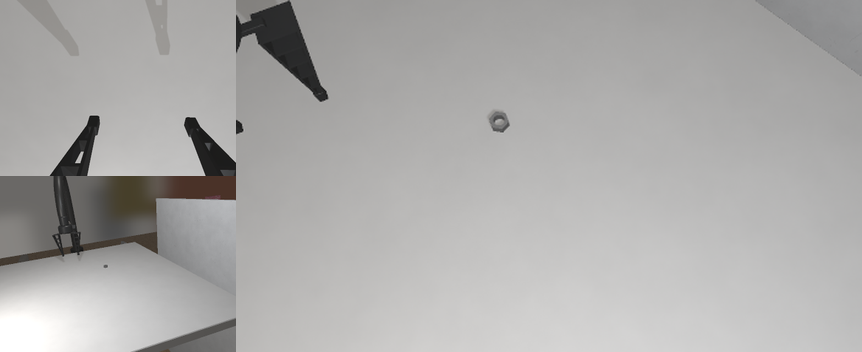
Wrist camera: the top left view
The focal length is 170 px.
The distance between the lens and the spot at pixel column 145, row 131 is 23.5 cm.
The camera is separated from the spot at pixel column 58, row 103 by 21.6 cm.
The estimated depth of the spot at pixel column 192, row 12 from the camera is 15.7 cm.
